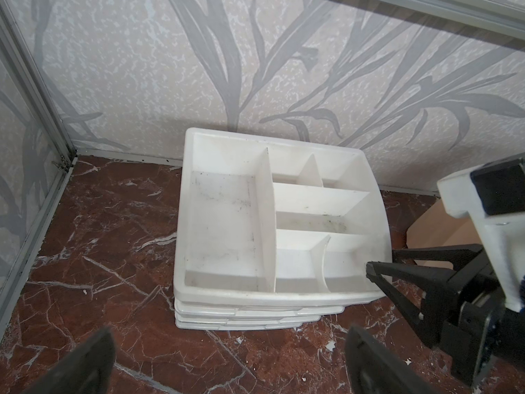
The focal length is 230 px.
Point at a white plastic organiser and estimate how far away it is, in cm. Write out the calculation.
Position in the image: (242, 257)
Endpoints: (178, 227), (390, 243)
Span in pixels = √((390 − 178)² + (243 − 227)²) = 213 px
True span ≈ 23.4 cm
Distance from the camera = focal length × true span ÷ span in pixels = 230 × 23.4 ÷ 213 = 25.3 cm
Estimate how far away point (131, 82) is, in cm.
45.4
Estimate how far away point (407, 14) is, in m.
0.377
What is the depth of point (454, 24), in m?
0.390
